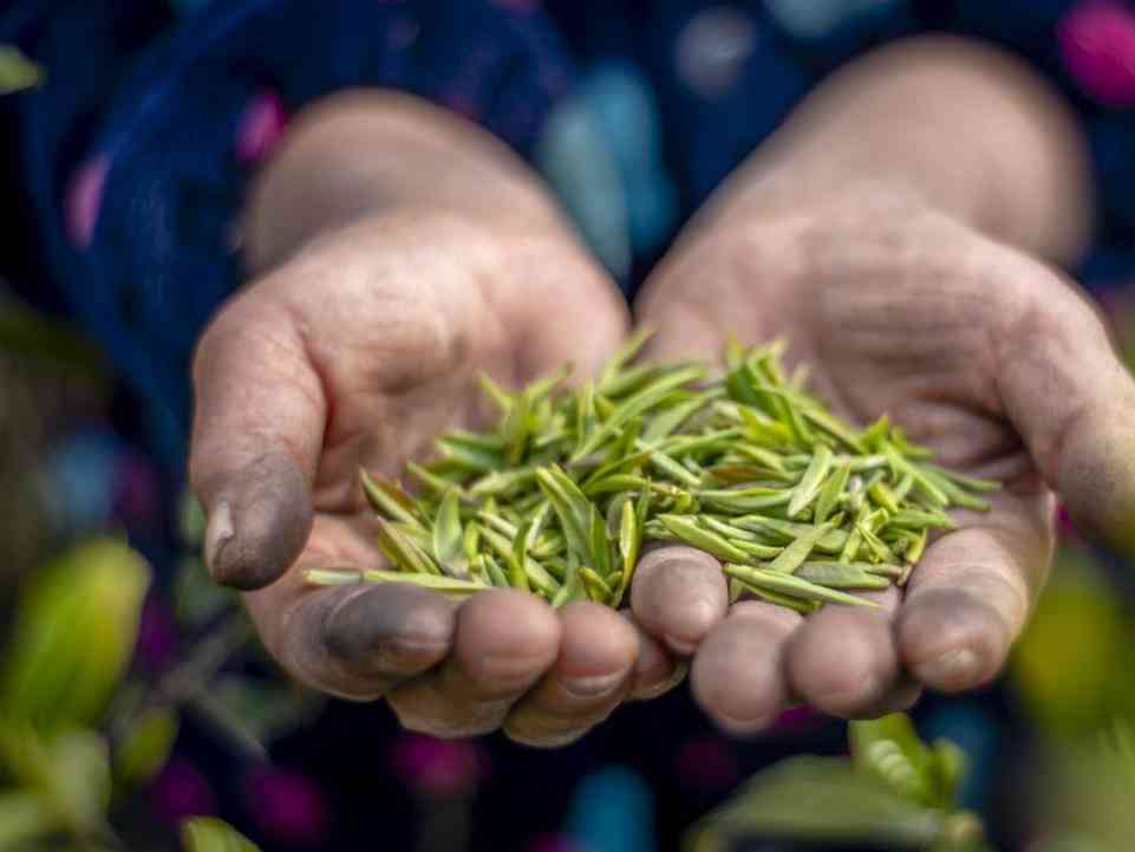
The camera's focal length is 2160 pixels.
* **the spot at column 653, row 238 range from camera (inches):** 22
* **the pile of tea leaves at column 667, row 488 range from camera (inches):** 17
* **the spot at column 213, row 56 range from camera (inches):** 20
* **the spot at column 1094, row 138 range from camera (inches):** 22
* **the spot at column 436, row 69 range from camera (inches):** 21
